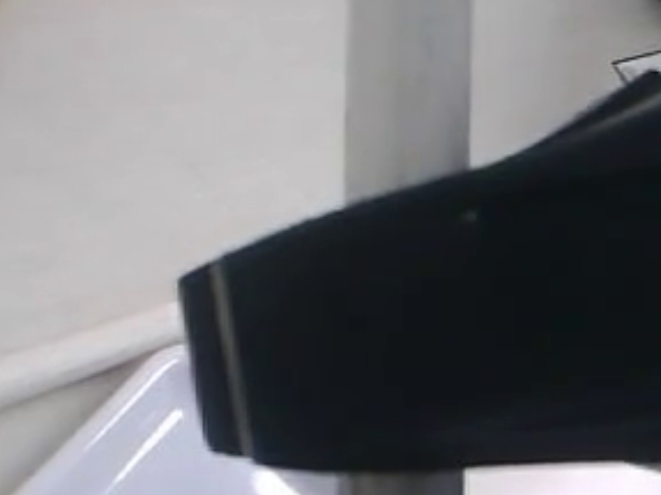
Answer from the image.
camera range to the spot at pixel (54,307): 36 cm
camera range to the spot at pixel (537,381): 10 cm
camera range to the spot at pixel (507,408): 10 cm
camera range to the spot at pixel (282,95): 48 cm
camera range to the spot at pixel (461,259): 10 cm
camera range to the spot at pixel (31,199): 38 cm
